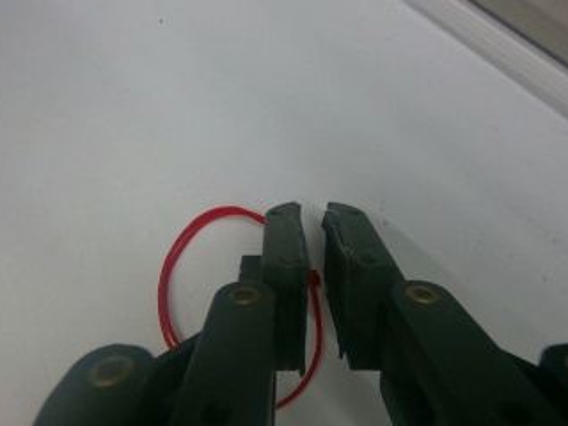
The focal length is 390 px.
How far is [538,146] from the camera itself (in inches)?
4.54

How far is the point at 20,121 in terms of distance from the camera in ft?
0.444

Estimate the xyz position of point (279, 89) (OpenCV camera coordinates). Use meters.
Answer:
(-0.002, -0.041, 0.128)

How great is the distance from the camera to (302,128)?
124mm

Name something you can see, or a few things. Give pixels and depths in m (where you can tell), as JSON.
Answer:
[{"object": "white counter", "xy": [80, 107], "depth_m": 0.134}, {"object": "band", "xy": [169, 284]}]

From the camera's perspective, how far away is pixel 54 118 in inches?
5.29

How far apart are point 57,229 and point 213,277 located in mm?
55

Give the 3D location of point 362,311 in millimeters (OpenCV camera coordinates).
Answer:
(15, 19, 75)

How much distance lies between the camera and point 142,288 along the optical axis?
0.117m

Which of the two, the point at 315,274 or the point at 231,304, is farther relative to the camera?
the point at 315,274

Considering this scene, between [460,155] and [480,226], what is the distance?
0.022 meters

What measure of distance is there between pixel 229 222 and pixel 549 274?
9.2 cm

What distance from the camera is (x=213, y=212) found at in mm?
121

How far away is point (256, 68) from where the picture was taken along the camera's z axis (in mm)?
131

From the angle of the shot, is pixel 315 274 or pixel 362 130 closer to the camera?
pixel 315 274

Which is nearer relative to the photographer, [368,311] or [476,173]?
[368,311]

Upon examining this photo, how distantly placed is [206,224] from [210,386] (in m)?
0.072

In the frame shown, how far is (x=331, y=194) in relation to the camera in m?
0.118
